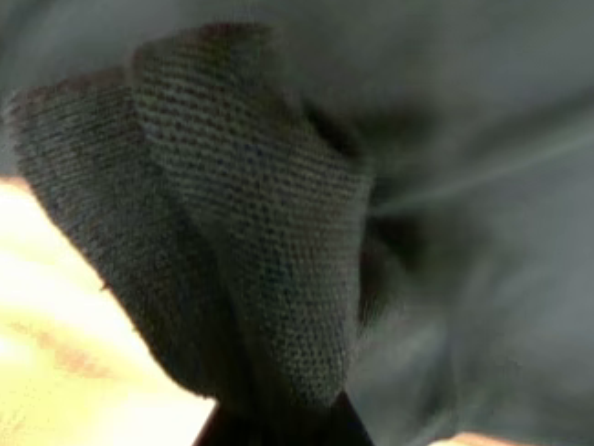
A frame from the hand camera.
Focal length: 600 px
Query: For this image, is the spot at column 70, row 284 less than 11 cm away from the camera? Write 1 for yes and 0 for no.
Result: 0
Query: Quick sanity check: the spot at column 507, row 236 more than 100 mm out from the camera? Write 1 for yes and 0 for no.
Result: 1
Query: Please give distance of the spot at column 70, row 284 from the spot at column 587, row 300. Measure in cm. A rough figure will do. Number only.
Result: 22
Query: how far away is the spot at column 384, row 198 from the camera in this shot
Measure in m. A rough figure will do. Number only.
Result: 0.22
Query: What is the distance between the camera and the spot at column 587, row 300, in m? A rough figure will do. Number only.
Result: 0.27
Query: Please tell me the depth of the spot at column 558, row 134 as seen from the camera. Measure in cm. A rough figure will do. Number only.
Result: 22
